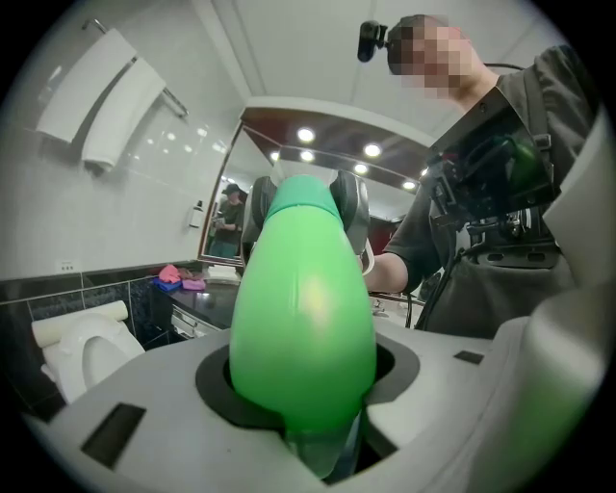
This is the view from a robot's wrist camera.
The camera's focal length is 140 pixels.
What depth does the camera see the point at (304, 275) at? [cm] Answer: 6.1 cm
Does the point at (248, 350) appear deeper in the image than the point at (196, 142)? Answer: no
the point at (212, 220) vs the point at (172, 209), which is further away Answer: the point at (212, 220)
Can you estimate how far the point at (212, 220) is from the point at (172, 209)? [cm] Answer: 31.6 cm
How much distance separates the camera from the point at (268, 359)? [cm] Answer: 4.7 cm
